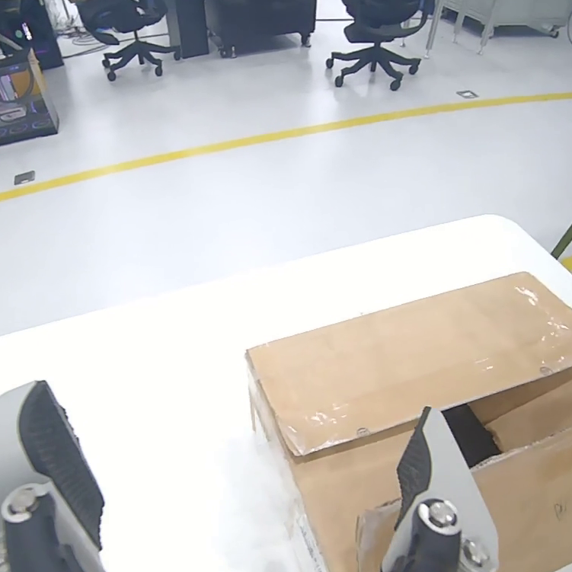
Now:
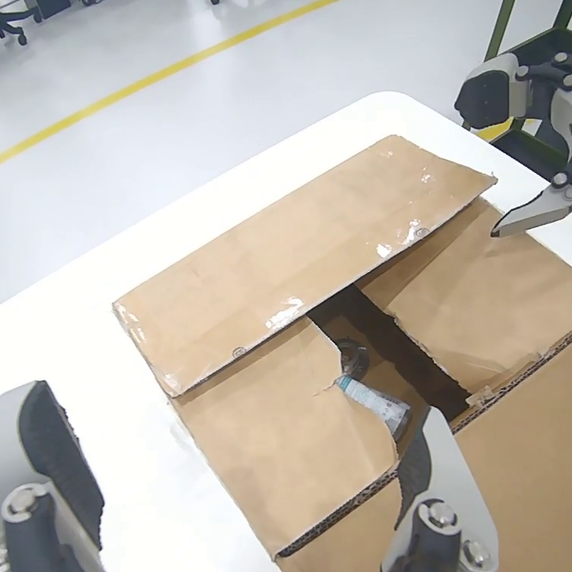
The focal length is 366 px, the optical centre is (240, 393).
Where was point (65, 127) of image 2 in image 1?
[176, 158]
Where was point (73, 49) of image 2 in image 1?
[201, 92]
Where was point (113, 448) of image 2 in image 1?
[181, 473]
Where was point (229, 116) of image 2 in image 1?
[327, 188]
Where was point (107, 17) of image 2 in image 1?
[238, 72]
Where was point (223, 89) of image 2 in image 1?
[327, 163]
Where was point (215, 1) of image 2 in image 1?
[339, 85]
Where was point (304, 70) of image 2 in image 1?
[405, 165]
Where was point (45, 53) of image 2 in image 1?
[175, 88]
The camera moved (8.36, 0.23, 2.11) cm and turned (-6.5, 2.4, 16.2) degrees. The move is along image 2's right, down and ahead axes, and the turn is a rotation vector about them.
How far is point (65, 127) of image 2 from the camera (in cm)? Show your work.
Match in image 1: (176, 158)
Lens distortion: too large to triangulate
Estimated depth ≈ 182.1 cm
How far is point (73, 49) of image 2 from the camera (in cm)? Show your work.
Match in image 1: (201, 92)
Lens distortion: too large to triangulate
Estimated depth ≈ 220.1 cm
